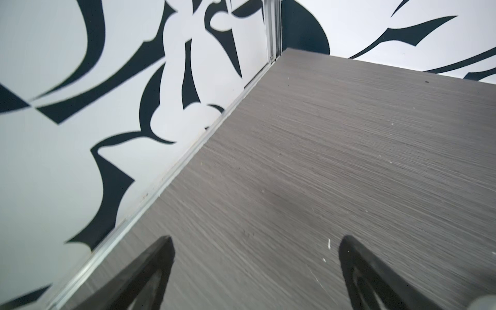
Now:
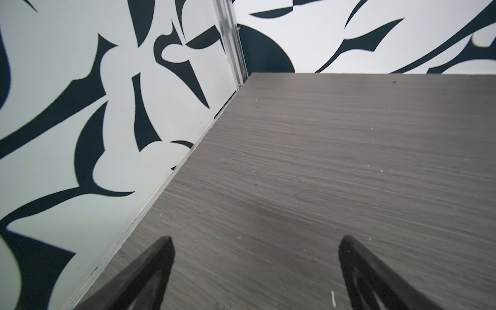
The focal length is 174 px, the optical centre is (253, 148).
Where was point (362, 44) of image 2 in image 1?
[405, 36]
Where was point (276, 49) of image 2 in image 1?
[315, 26]
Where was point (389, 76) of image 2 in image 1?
[424, 74]
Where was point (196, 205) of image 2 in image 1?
[230, 162]
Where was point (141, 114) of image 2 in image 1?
[188, 77]
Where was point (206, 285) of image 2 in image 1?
[236, 219]
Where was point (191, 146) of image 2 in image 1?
[222, 111]
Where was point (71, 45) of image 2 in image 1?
[145, 10]
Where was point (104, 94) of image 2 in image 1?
[164, 55]
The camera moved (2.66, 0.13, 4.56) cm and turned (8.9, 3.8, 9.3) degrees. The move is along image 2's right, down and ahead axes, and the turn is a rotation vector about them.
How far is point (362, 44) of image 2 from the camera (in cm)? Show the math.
Match in image 1: (405, 36)
Lens distortion: small, but non-square pixels can throw off triangulation
Depth by eye ≈ 35.9 cm
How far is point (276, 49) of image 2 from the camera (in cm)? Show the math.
Match in image 1: (315, 26)
Lens distortion: small, but non-square pixels can throw off triangulation
Depth by eye ≈ 43.4 cm
